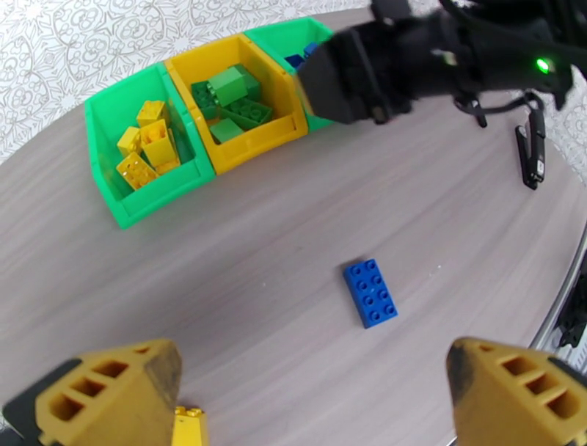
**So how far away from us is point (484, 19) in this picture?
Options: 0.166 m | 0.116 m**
0.116 m

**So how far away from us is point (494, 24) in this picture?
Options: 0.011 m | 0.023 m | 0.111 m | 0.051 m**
0.111 m

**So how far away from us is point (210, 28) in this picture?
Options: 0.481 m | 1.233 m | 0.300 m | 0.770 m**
0.481 m

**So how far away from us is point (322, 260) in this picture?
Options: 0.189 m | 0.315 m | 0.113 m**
0.315 m

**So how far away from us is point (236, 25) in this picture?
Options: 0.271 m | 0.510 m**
0.510 m

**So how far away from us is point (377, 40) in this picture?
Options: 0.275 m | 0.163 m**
0.163 m

